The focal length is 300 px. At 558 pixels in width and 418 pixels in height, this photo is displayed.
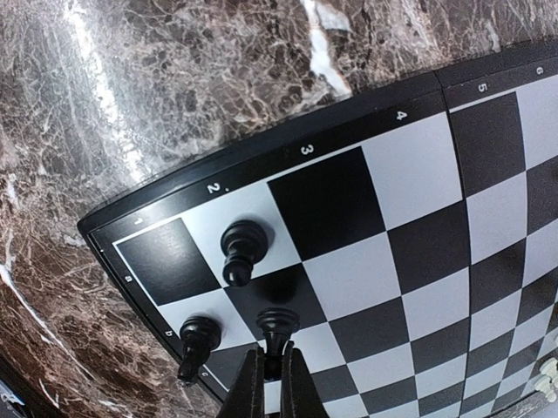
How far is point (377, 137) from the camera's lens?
0.086 meters

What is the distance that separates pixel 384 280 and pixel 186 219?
7.6 centimetres

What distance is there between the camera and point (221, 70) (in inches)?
3.72

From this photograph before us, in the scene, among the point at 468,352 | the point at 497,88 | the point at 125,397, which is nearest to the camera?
the point at 497,88

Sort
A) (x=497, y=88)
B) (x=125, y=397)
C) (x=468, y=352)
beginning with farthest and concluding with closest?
1. (x=125, y=397)
2. (x=468, y=352)
3. (x=497, y=88)

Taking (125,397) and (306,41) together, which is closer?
(306,41)

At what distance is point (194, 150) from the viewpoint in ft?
0.347

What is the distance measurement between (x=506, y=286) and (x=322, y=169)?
10.8 cm

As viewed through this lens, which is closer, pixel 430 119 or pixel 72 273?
pixel 430 119

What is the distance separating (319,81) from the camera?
0.312ft

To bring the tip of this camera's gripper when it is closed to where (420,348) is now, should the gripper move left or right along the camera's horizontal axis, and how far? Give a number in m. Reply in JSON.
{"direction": "right", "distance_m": 0.072}

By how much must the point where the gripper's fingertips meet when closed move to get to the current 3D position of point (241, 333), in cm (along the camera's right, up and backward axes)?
(-1.3, 0.0, -2.4)

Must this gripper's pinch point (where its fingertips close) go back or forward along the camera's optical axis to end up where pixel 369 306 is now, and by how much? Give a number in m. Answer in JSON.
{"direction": "forward", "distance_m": 0.017}

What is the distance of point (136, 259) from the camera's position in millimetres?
106

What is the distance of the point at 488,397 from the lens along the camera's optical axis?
15.0 cm

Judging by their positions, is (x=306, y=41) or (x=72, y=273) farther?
(x=72, y=273)

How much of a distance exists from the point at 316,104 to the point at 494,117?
0.212ft

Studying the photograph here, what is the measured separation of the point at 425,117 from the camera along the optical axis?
0.271ft

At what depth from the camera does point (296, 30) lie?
0.088 metres

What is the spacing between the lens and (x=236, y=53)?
0.092m

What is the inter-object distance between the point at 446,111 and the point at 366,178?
35 mm

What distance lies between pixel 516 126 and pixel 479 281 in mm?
67

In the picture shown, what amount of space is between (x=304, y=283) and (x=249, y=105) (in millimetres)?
66

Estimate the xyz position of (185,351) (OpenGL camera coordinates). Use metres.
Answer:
(-0.033, -0.054, -0.103)

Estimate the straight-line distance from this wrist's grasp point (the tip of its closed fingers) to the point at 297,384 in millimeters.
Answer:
25

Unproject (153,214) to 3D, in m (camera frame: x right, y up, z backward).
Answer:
(-0.040, -0.002, -0.098)

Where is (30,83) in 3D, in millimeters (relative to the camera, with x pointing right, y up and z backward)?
(-106, 56, -94)
